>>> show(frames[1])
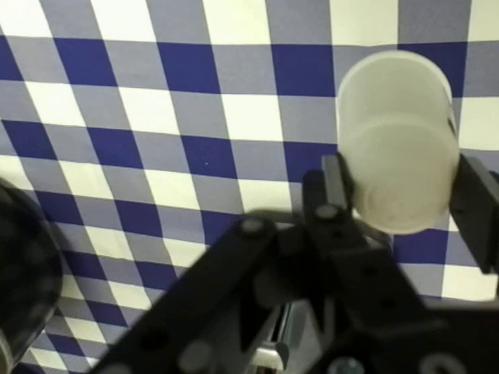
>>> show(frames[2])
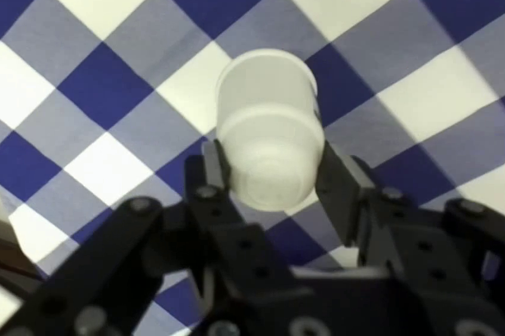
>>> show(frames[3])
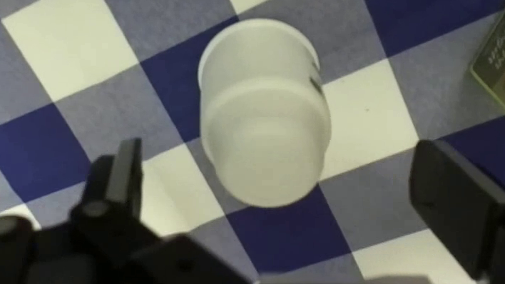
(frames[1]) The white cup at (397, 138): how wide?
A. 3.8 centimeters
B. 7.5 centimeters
A. 3.8 centimeters
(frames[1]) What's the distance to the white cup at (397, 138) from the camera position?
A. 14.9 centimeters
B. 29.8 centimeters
A. 14.9 centimeters
